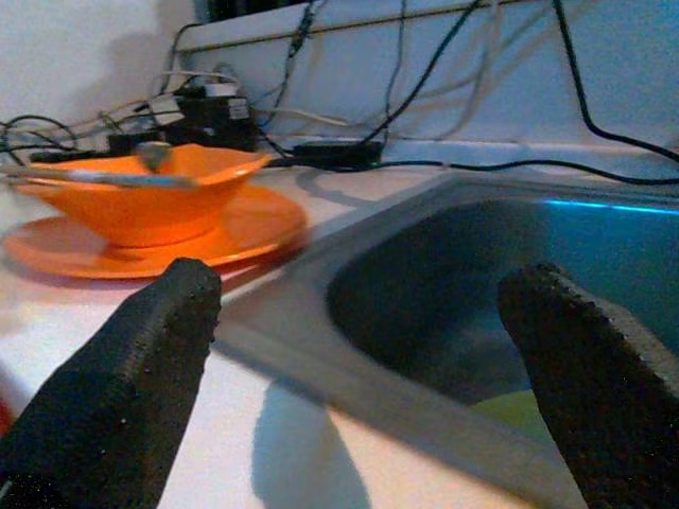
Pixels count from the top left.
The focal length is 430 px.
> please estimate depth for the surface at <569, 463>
3.0 in
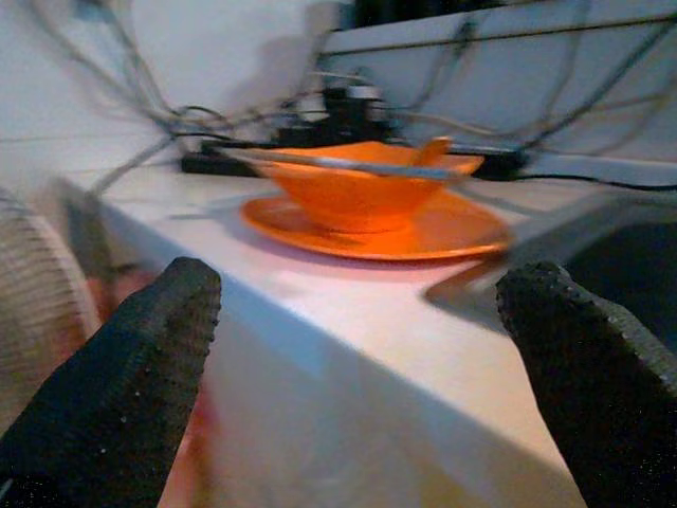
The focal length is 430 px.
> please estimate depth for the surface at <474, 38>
24.7 in
